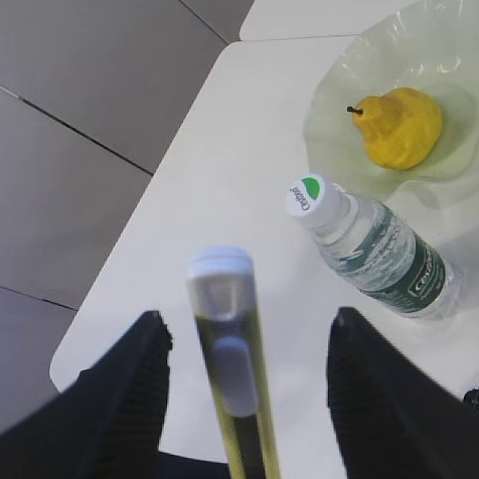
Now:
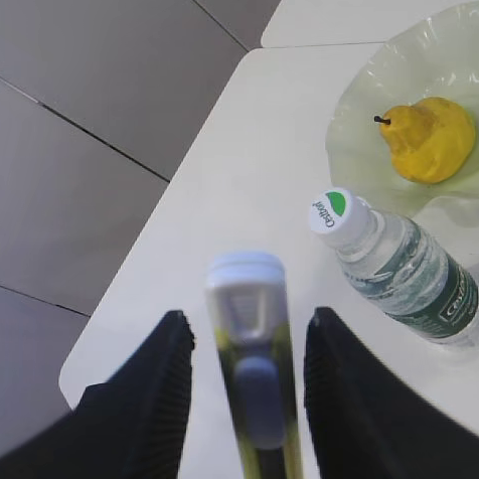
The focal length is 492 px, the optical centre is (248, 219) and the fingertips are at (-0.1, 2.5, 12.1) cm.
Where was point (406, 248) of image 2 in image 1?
[377, 229]
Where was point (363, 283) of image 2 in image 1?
[338, 262]
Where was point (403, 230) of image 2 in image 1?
[374, 213]
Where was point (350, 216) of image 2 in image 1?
[324, 200]
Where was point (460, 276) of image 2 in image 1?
[427, 253]
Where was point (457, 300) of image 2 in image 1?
[424, 276]
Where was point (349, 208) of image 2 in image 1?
[323, 192]
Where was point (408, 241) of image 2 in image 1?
[379, 222]
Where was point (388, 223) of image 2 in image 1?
[361, 207]
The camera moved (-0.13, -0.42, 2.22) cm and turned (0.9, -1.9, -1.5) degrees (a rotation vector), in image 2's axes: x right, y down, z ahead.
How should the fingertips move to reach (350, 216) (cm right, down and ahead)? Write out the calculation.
Match in image 1: (324, 200)
Lens distortion: small
Corrected for the turn = (324, 200) rotated by (-0.9, 1.9, 1.5) degrees = (341, 210)
Shift in x = 341 − 350 = -9 px, too small to triangulate
Depth ≈ 27.5 cm
Right of the camera = (x − centre x) × depth / focal length = (350 − 248) × 27.5 / 492 = 5.7 cm
Down from the camera = (y − centre y) × depth / focal length = (216 − 219) × 27.5 / 492 = -0.2 cm
Offset = (right, down, depth) − fingertips = (5.7, -0.2, 27.5) − (-0.1, 2.5, 12.1) = (5.8, -2.7, 15.4) cm
Between the fingers? no
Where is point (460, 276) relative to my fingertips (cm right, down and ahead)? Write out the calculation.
Match in image 1: (427, 253)
Lens distortion: small
Corrected for the turn = (427, 253) rotated by (-0.9, 1.9, 1.5) degrees = (445, 266)
Shift in x = 445 − 460 = -15 px
Pixels from centre = 445 − 248 = 197 px
Depth = (focal length × move right − pixels from centre × move ahead) / shift = (492 × (-0.13) − 197 × 2.22) / (-15) = (-63.96 − 437.34) / (-15) = -501.3 / (-15) = 33.4 cm
Right of the camera ≈ 14.2 cm
Down from the camera ≈ 3.8 cm
Offset = (right, down, depth) − fingertips = (14.2, 3.8, 33.4) − (-0.1, 2.5, 12.1) = (14.3, 1.3, 21.3) cm
Between the fingers? no
